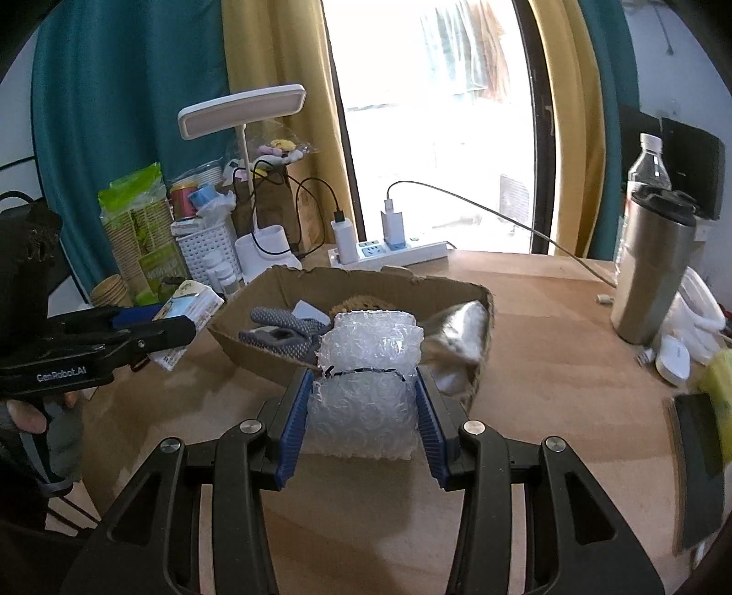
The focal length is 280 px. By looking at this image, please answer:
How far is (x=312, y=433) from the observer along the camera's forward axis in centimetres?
10.0

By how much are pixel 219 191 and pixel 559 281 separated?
0.579 m

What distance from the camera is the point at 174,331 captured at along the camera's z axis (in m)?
0.141

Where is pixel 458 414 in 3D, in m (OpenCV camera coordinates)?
(0.032, 0.038, 0.084)

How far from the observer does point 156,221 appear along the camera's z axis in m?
0.382

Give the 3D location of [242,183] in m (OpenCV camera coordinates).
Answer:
(-0.213, -0.208, 0.443)

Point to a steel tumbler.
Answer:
[653,270]

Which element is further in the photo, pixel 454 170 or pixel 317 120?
pixel 454 170

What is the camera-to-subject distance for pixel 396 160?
179.4 cm

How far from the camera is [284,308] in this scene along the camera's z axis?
14.61 inches

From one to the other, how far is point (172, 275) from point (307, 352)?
0.362 m

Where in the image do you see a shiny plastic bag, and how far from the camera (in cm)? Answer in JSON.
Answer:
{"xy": [462, 334], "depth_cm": 18.6}

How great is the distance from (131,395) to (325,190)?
0.523 metres

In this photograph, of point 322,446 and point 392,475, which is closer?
point 322,446

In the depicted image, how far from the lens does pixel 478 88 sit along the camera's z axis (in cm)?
113.5

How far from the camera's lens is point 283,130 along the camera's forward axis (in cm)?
48.6

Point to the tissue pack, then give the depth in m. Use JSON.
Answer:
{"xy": [192, 307], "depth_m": 0.163}

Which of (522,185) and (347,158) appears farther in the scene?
(522,185)

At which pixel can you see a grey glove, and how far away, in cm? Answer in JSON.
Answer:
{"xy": [283, 329], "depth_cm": 26.6}

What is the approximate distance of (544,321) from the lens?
0.910 feet

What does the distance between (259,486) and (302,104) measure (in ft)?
1.242
